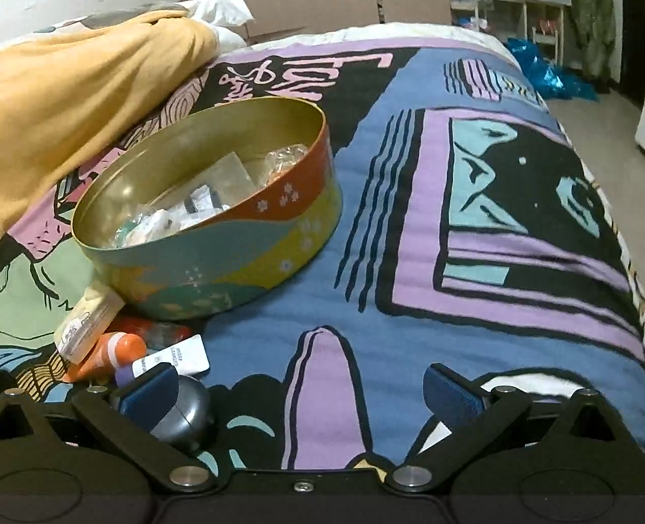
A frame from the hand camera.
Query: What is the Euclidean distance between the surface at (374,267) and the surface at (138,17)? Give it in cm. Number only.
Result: 96.2
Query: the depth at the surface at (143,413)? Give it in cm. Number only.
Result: 9.8
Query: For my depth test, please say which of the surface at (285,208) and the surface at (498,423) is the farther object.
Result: surface at (285,208)
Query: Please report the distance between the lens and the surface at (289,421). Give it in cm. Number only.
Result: 21.3
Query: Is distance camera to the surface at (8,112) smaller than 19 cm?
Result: no
